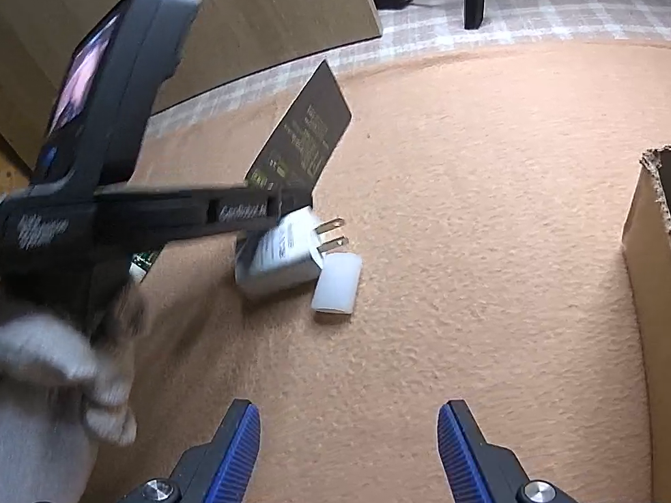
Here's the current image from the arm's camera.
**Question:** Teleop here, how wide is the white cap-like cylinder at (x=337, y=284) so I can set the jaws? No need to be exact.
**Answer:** Around 0.02 m across.

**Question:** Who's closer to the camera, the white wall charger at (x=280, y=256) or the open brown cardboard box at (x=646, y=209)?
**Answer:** It's the open brown cardboard box.

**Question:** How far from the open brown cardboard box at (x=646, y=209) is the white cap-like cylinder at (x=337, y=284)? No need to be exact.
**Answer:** My estimate is 0.15 m.

